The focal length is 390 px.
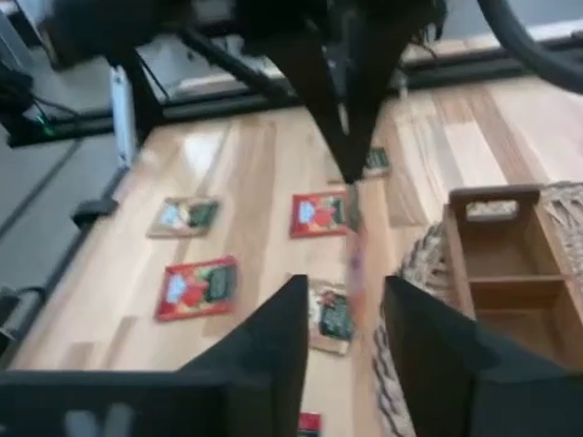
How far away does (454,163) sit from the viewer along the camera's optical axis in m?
0.46

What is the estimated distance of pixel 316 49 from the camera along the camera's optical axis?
14.0cm

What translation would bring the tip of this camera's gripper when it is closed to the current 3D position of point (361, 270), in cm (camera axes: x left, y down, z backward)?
(-5.1, 3.0, -26.4)

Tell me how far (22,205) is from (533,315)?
2569 mm

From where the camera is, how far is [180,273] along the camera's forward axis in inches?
16.21

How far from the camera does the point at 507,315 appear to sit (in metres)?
0.29

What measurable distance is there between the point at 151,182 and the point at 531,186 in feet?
1.52

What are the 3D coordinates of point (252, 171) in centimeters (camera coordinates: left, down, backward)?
(5.2, -6.2, -52.8)

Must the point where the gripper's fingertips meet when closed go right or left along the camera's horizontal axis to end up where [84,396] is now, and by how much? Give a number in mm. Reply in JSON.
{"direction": "left", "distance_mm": 34}

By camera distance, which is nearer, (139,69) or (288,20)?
(288,20)

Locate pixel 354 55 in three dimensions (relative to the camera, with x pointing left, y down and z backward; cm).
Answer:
(-2.4, -6.1, -14.7)

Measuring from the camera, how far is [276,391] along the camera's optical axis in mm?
61

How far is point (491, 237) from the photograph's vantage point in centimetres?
33.8

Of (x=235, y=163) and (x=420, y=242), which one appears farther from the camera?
(x=235, y=163)

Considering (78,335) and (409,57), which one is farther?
(409,57)

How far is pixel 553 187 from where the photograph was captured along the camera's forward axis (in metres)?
0.39

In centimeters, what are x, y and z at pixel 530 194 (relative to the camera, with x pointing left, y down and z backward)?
(-19.2, -1.9, -30.7)

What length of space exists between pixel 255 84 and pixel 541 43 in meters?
0.45

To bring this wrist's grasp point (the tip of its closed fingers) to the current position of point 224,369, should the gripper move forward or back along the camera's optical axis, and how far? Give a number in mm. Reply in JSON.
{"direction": "back", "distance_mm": 49}

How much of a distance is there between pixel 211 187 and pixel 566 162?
419 mm

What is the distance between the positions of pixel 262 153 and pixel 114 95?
25.7 centimetres

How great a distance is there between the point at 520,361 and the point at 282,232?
37.4 cm

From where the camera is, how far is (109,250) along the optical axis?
46.7 centimetres

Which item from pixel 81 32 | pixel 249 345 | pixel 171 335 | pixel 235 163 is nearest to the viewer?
pixel 249 345

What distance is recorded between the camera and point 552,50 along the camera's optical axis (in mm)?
569

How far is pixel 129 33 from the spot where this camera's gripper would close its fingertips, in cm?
10.5

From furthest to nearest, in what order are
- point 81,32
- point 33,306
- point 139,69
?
point 139,69 → point 33,306 → point 81,32
